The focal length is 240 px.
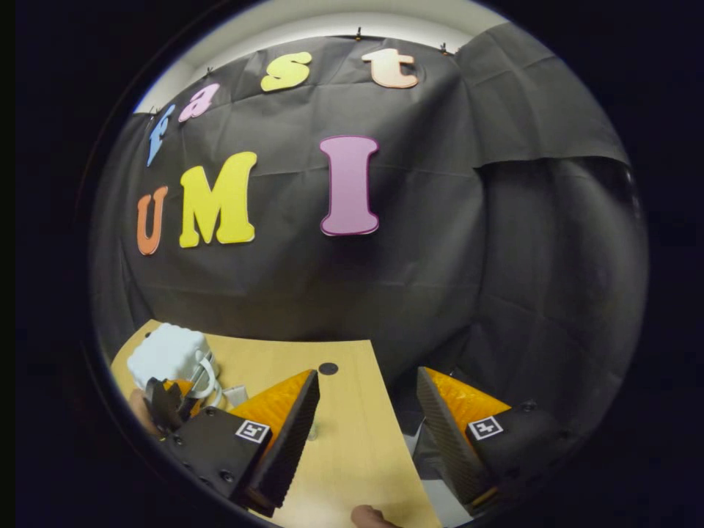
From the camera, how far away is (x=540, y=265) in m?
0.543

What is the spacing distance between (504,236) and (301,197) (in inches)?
26.46

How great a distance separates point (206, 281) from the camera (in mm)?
738

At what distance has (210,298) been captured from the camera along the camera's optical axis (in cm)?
74.5

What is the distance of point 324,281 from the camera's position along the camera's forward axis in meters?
0.768

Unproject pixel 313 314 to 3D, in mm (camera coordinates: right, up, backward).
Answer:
(-129, -190, -780)

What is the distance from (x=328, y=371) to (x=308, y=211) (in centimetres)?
54.5

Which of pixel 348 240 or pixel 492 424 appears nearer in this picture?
pixel 492 424

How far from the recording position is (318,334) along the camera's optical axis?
0.791 m

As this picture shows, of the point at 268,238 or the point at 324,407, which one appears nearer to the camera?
the point at 324,407

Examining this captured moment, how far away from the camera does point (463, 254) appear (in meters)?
0.788

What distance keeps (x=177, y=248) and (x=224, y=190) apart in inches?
11.80

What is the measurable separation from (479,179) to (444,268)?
16.18 inches

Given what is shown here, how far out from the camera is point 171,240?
707mm

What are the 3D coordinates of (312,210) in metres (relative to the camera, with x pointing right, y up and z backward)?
(-0.121, 0.188, -0.724)

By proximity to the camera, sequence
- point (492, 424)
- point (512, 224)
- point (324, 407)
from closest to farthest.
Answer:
point (492, 424) → point (324, 407) → point (512, 224)

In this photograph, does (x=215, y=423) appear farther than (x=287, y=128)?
No

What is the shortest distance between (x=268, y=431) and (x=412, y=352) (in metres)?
0.876

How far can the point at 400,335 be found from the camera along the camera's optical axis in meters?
0.824

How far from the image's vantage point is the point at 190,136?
0.658 m

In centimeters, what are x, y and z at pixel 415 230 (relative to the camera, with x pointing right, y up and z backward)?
(20.8, 12.9, -77.2)

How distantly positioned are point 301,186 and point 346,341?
0.606 meters

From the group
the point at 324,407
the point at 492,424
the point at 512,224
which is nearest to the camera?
the point at 492,424
